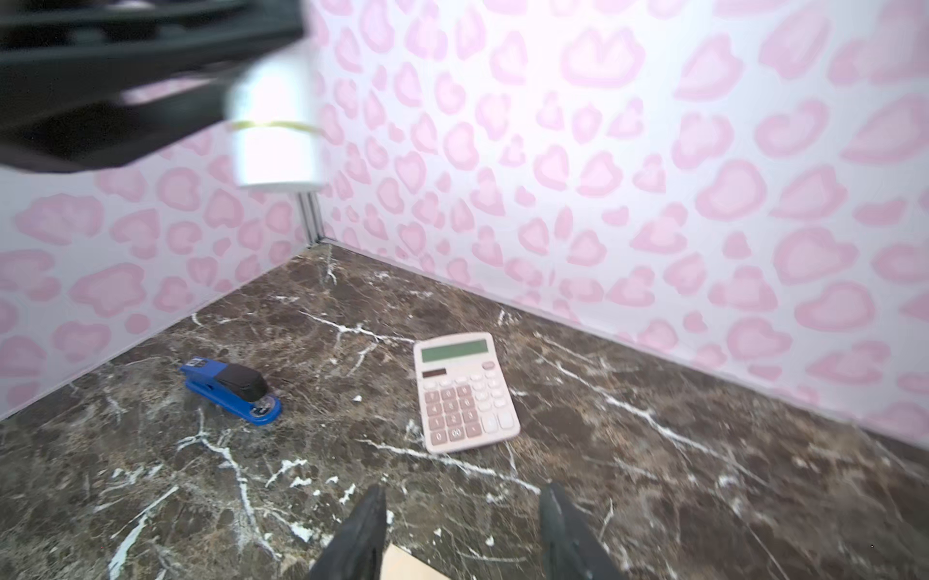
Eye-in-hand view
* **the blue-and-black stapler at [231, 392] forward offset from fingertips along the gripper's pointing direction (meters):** 0.248
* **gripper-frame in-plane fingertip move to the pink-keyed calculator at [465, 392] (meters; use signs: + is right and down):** 0.008, 0.219
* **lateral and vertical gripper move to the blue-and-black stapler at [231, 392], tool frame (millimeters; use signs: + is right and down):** -281, 198
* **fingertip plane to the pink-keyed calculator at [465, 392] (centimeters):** 26.8
